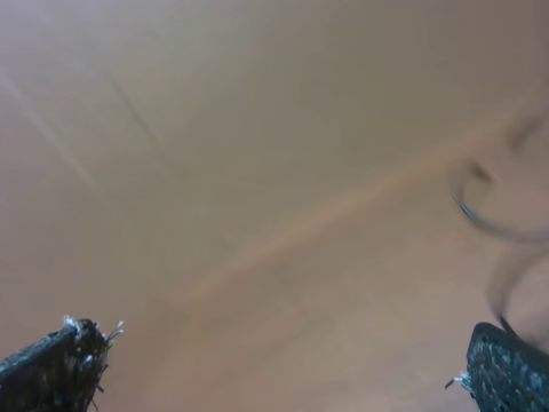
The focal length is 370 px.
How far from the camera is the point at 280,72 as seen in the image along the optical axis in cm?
57.0

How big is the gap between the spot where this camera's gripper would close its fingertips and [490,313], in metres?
0.288

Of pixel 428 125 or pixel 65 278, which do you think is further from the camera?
pixel 65 278

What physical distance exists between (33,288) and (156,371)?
35.7cm

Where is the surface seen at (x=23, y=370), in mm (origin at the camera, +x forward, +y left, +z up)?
(68, 45, -30)

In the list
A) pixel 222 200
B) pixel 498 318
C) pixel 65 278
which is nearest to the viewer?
pixel 498 318

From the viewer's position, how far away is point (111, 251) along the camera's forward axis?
0.684 metres

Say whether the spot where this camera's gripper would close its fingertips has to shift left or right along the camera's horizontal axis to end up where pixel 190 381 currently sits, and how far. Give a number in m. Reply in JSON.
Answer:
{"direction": "left", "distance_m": 0.106}

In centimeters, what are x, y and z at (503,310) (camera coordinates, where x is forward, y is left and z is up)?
(30.6, -19.5, -8.9)

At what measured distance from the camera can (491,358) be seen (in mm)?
83

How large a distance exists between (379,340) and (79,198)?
0.541m

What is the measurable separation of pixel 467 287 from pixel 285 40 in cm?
42.1

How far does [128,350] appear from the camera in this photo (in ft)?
1.988

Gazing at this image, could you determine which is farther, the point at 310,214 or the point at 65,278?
the point at 65,278

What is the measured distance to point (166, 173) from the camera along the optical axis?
0.630 metres

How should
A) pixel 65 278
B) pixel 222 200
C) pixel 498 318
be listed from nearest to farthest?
pixel 498 318, pixel 222 200, pixel 65 278

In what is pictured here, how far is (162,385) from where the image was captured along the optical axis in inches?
18.95

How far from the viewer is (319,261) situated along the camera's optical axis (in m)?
0.521

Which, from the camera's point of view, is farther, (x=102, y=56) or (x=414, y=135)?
(x=414, y=135)

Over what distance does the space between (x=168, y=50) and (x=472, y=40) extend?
464mm

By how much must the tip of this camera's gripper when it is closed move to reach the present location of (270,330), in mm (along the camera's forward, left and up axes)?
(360, 8, -117)

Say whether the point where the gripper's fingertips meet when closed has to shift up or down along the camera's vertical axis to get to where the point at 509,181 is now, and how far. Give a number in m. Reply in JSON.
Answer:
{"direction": "up", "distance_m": 0.064}

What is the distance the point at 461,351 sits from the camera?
0.297 meters

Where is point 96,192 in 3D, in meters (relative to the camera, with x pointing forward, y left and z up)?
(0.641, 0.302, 0.022)

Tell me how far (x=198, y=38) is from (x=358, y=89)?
0.255 metres

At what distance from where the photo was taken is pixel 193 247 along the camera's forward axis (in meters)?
0.684

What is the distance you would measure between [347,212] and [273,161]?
0.485ft
